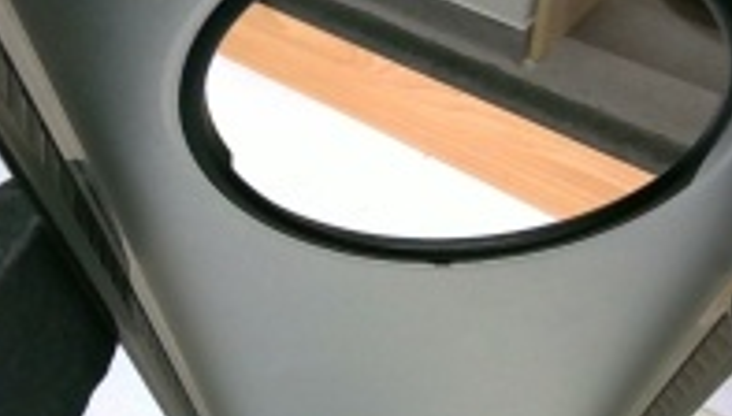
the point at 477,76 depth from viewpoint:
1.646 m
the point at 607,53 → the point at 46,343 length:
1.760 m
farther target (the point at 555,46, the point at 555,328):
the point at 555,46
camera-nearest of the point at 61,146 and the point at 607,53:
the point at 61,146
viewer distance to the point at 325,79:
0.587 m
